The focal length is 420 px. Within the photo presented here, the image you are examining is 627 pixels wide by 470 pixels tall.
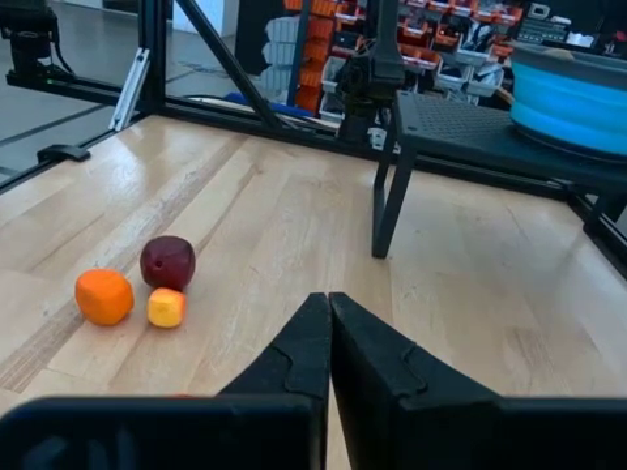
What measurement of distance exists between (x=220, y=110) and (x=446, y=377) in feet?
2.530

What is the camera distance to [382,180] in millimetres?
619

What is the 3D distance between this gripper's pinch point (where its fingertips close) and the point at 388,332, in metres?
0.031

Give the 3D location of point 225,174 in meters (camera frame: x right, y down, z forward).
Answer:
(-0.124, -0.084, 0.580)

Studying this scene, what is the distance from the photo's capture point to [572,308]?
0.454m

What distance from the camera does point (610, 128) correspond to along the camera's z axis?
1.316 feet

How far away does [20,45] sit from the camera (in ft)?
2.339

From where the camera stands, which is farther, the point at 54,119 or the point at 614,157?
the point at 54,119

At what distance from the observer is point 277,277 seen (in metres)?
0.400

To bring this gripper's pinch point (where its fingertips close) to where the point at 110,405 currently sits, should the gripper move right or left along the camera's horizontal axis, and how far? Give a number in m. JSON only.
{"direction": "left", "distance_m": 0.019}

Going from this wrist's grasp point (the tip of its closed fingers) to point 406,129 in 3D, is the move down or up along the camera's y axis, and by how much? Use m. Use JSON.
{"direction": "up", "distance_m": 0.118}

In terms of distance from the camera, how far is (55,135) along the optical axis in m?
2.680

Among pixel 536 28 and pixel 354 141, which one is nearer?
pixel 354 141

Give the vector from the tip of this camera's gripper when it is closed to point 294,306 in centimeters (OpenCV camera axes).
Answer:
(-2.0, 4.3, 26.0)

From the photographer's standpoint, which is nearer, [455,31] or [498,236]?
[498,236]

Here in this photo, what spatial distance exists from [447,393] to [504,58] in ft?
7.930

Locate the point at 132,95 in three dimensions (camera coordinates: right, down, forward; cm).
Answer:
(-29.6, -22.7, 66.7)

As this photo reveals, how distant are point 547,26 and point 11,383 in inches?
186.89

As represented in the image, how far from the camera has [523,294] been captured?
457 mm

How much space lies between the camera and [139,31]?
67.4 cm

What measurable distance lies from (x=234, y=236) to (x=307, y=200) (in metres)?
0.141

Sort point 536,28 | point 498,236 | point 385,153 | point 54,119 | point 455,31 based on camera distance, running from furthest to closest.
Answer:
point 536,28
point 54,119
point 455,31
point 385,153
point 498,236

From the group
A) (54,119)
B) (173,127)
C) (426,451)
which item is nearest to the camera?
(426,451)

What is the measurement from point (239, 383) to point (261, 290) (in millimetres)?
321

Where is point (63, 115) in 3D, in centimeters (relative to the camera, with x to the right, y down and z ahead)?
(-182.2, -87.1, 293.1)

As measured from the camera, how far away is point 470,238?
54.9cm

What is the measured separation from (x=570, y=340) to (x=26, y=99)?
375.1 centimetres
